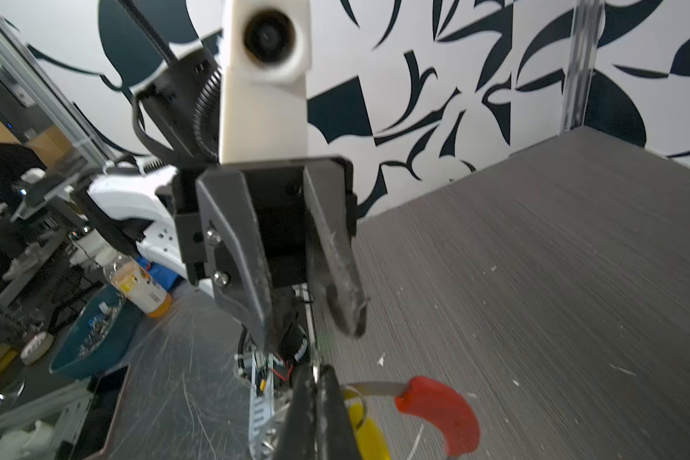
> Tell me how far it is between the bottle at pixel (x=125, y=274) and the blue bin at pixel (x=73, y=366). A rough figure will do.
20 cm
> Can you estimate how long the bottle is? A rough figure will do.
20 cm
> How far off is the bottle from whoever took this picture? A rough figure will do.
67 cm
> please estimate depth for the blue bin at pixel (x=73, y=366)
A rough figure will do.
62 cm
